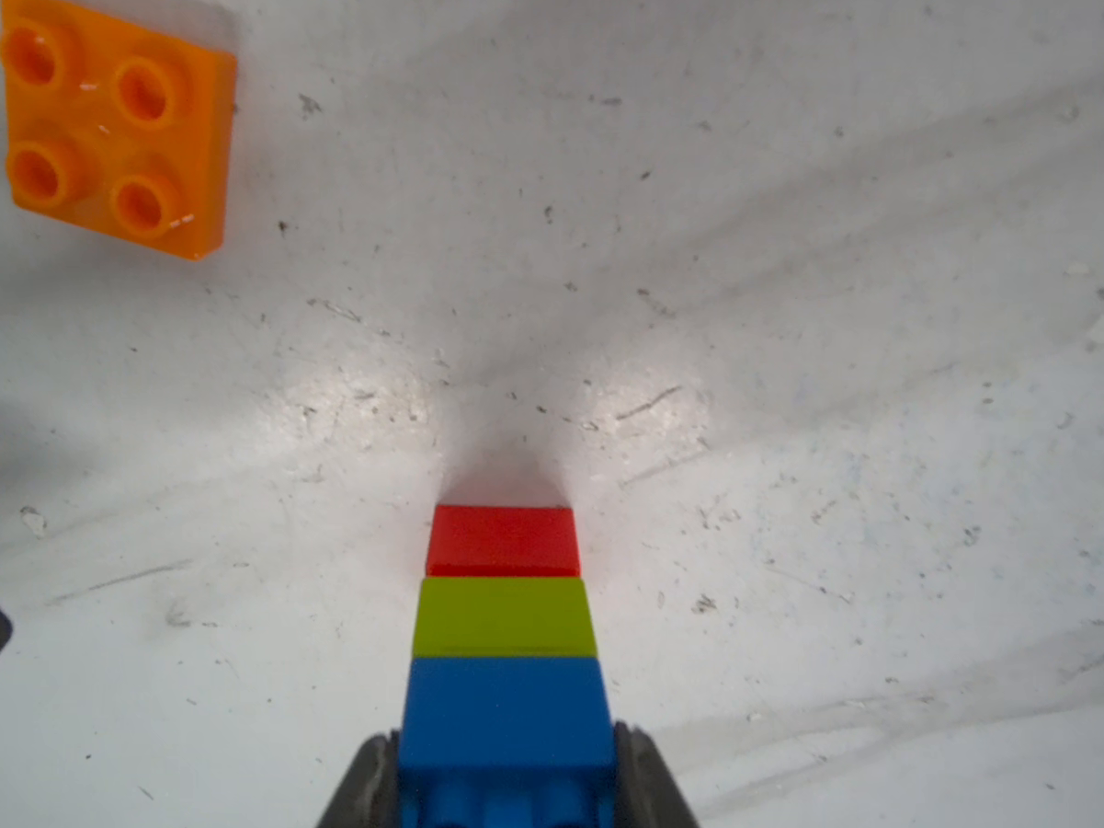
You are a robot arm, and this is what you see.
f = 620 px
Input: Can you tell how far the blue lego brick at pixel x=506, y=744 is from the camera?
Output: 3.4 in
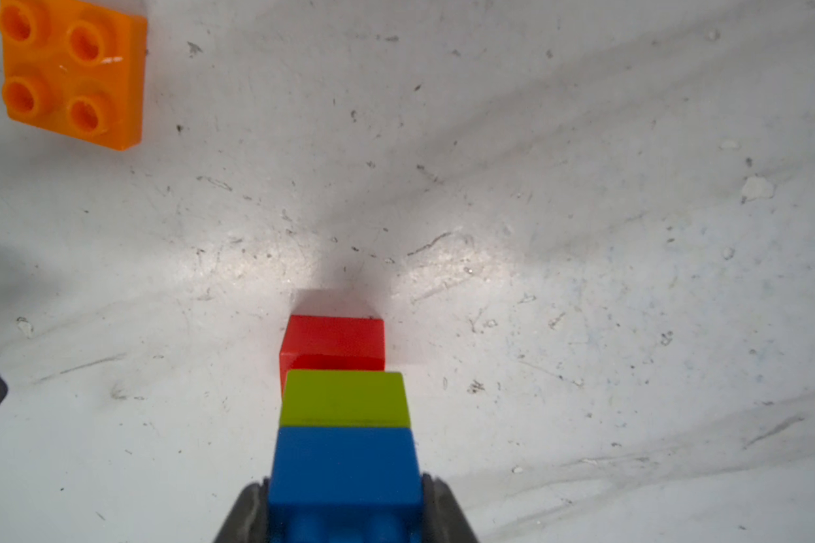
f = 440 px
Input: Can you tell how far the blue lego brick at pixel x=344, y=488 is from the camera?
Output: 3.4 in
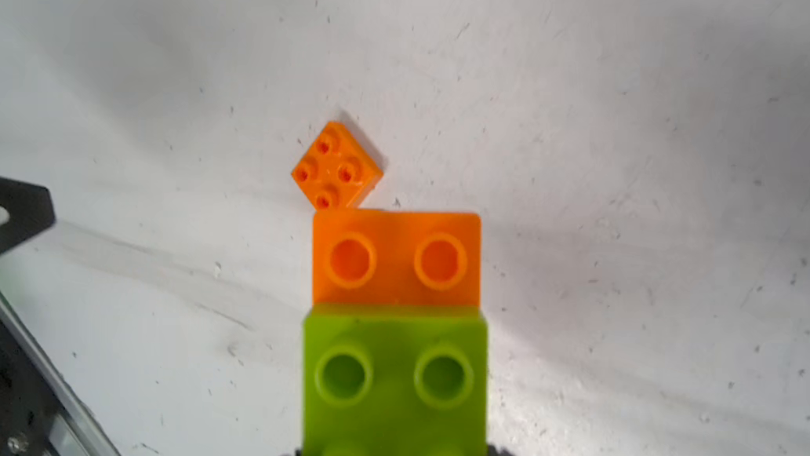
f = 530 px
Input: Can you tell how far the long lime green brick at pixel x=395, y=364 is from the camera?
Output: 3.3 in
